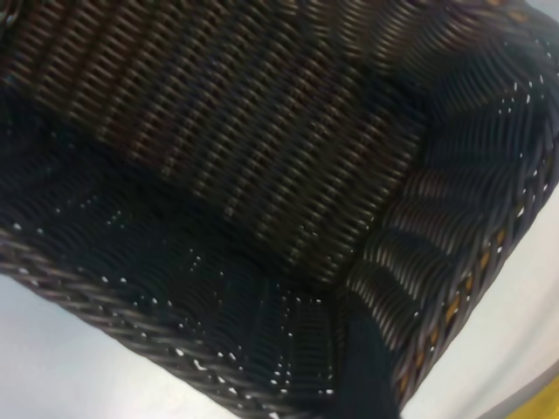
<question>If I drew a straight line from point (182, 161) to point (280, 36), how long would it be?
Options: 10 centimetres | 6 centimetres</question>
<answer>10 centimetres</answer>
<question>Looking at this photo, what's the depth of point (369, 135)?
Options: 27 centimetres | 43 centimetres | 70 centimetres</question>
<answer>27 centimetres</answer>
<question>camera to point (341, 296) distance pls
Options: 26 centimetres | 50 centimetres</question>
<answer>26 centimetres</answer>
